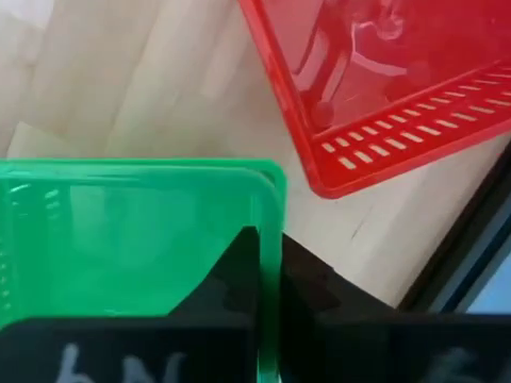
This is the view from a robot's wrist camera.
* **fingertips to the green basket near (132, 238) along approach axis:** 6 centimeters
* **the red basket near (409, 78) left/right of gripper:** Right
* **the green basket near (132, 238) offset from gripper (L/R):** 6 centimeters to the left
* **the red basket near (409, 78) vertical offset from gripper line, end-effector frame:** 5 centimeters up
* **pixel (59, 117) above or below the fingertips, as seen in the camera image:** Above
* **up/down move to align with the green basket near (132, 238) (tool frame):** 3 centimeters down
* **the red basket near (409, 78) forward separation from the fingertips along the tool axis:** 9 centimeters
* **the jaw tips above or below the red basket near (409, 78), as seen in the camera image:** Below
